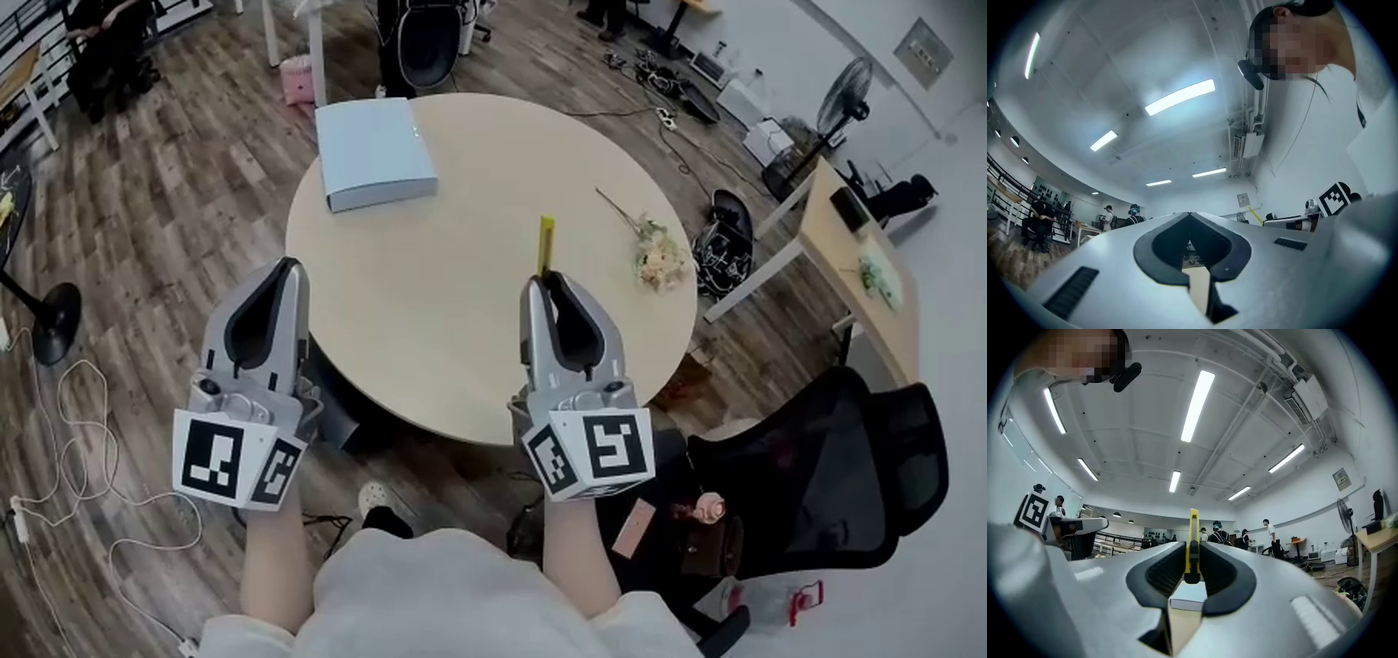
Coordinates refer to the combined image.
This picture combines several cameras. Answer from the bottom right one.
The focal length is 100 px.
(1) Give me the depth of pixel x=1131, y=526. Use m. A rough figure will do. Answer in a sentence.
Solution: The estimated depth of pixel x=1131, y=526 from the camera is 6.61 metres.
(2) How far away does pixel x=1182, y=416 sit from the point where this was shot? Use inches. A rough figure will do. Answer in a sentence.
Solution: The range from the camera to pixel x=1182, y=416 is 81 inches.
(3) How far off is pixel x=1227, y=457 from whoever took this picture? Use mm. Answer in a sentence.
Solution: Along the camera's viewing axis, pixel x=1227, y=457 is 3082 millimetres out.
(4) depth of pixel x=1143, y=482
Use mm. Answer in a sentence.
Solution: In camera coordinates, pixel x=1143, y=482 has a depth of 4604 millimetres.
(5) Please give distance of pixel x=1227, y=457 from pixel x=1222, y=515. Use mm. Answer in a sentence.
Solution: The distance of pixel x=1227, y=457 from pixel x=1222, y=515 is about 3612 millimetres.
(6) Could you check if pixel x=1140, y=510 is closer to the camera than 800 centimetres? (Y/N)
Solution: Y
